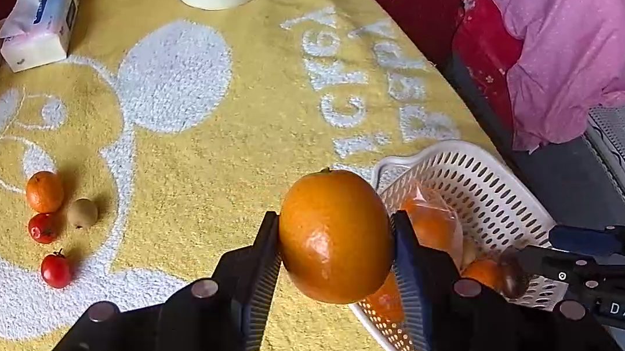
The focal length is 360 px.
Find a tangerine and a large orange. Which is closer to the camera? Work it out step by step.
Tangerine: at (45, 192), depth ≈ 23.5 cm
Large orange: at (333, 240), depth ≈ 9.9 cm
Depths: 9.9 < 23.5
Answer: large orange
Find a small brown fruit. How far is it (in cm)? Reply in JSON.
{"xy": [83, 212], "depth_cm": 24.2}
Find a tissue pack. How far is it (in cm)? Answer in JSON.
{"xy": [40, 25], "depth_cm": 30.7}
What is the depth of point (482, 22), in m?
1.185
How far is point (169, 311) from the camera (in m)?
0.068
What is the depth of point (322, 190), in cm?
10.7
